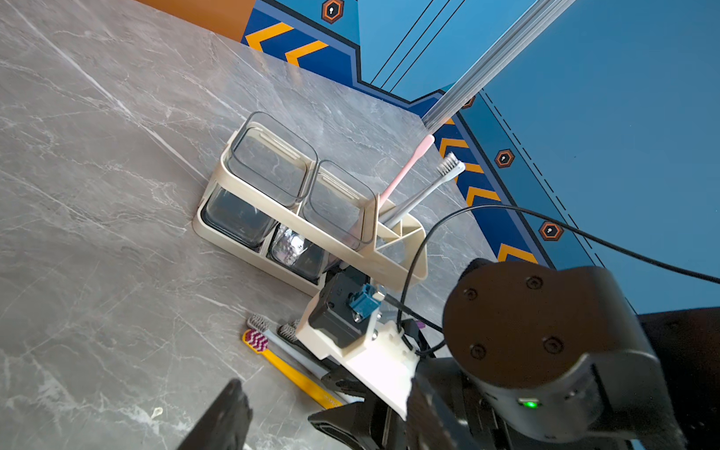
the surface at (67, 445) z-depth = 17.4 cm.
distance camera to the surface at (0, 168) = 21.3 cm.
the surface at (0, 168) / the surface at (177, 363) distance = 20.8 cm.
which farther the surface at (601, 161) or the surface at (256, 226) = The surface at (601, 161).
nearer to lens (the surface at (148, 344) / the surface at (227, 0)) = The surface at (148, 344).
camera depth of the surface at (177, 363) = 23.3 cm.
